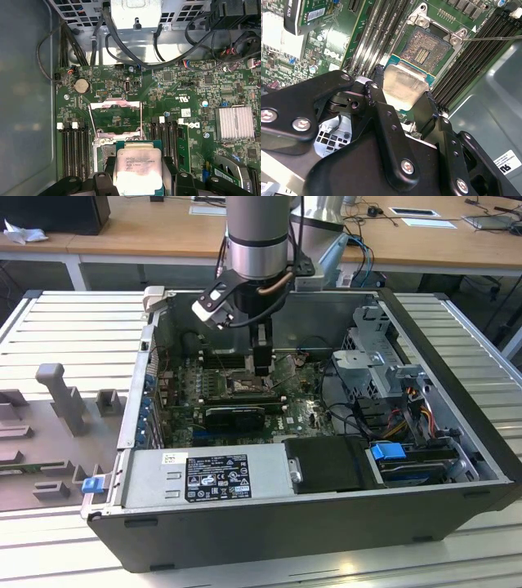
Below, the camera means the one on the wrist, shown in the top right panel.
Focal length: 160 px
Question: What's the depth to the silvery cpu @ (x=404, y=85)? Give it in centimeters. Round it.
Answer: 15 cm.

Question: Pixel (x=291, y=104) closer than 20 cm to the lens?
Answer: Yes.

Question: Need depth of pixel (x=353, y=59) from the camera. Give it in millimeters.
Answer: 206 mm.

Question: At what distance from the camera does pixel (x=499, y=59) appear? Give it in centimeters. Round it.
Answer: 21 cm.

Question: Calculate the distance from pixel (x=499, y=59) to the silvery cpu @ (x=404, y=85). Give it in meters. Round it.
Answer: 0.15 m.

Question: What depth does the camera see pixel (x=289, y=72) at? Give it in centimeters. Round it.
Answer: 22 cm.

